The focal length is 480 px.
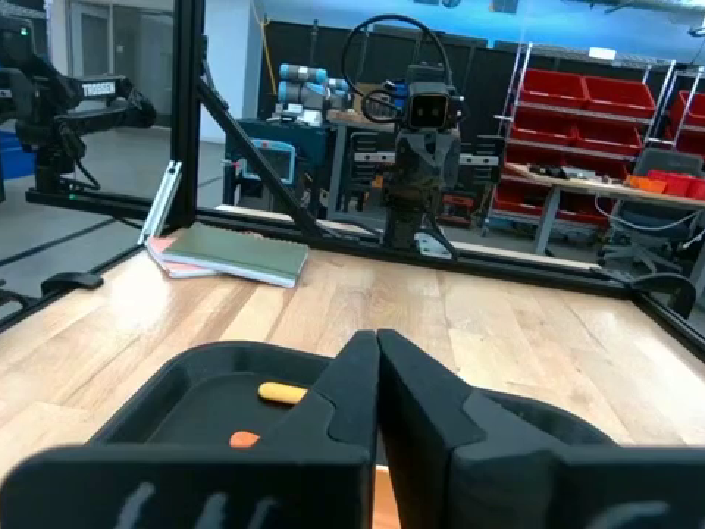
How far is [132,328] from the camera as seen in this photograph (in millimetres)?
444

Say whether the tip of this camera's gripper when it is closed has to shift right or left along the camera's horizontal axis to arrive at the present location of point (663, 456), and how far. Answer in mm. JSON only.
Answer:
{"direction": "right", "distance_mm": 18}

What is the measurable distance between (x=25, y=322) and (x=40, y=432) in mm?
168

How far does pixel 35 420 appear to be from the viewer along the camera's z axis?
31.0cm

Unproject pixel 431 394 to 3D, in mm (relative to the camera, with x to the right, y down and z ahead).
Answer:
(12, 20, 73)

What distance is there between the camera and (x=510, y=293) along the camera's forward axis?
68.2 cm

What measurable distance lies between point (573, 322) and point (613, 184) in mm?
2996

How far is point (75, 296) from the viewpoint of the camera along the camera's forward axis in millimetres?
487

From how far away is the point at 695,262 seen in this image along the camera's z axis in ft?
11.456

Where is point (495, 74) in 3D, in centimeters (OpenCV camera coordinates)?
(123.2, -164.7, 416.6)

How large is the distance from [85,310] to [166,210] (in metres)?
0.269

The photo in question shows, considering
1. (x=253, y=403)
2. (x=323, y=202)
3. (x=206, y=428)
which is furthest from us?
(x=323, y=202)

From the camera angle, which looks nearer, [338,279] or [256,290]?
[256,290]

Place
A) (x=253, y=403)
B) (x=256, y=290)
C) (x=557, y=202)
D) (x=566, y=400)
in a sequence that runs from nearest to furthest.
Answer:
(x=253, y=403) < (x=566, y=400) < (x=256, y=290) < (x=557, y=202)

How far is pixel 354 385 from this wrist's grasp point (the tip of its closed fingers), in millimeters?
34

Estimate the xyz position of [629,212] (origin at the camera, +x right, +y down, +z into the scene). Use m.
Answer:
(2.083, -0.394, 3.678)

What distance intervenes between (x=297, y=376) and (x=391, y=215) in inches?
15.80

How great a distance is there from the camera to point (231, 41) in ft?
14.443

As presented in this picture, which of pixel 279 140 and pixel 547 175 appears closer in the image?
pixel 279 140

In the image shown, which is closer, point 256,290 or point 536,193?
point 256,290

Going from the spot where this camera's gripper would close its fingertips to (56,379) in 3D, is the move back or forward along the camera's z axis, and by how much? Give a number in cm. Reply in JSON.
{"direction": "forward", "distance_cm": 24.5}

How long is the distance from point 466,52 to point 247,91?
2.035 metres

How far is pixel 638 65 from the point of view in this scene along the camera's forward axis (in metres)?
4.075

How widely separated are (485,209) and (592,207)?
92.4 centimetres

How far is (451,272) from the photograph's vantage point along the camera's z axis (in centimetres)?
72.8

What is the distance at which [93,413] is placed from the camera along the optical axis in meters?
0.326

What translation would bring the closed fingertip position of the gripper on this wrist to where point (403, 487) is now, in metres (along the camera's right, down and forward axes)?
(0.004, 0.019, -0.029)
